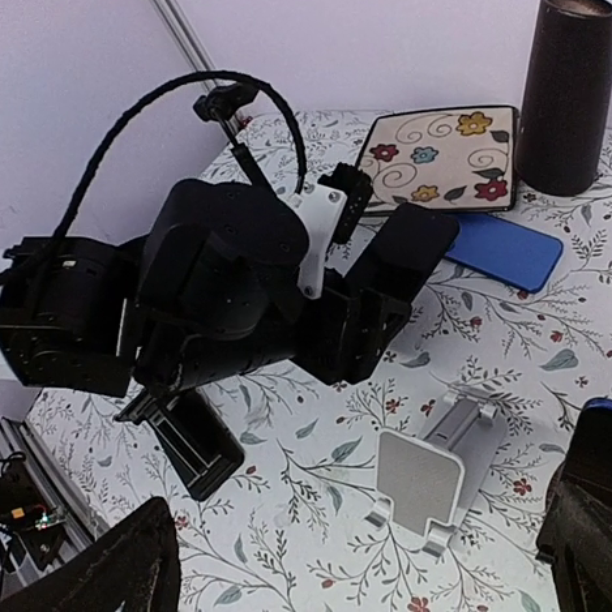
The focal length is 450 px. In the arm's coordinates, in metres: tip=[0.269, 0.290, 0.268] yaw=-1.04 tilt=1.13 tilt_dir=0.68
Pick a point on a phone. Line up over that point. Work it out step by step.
Phone: at (506, 252)
Spot straight below the gripper: (474, 564)
Gap right in the picture ≈ 0.076 m
Gap up in the picture ≈ 0.284 m
Picture right, in the arm's axes = (cos(yaw), sin(yaw)) = (cos(-1.04), sin(-1.04)) = (0.506, -0.862)
Picture up, in the arm's axes = (-sin(yaw), cos(yaw)) = (0.862, 0.506)
Move = gap right × picture right + gap up × picture up = 0.076 × (0.506, -0.862) + 0.284 × (0.862, 0.506) = (0.283, 0.078) m
New position = tip + move = (0.269, 0.290) + (0.283, 0.078) = (0.552, 0.368) m
Distance to move = √(0.283² + 0.078²) = 0.294 m
Lined up already (within 0.02 m)? 0.294 ≥ 0.02, so no
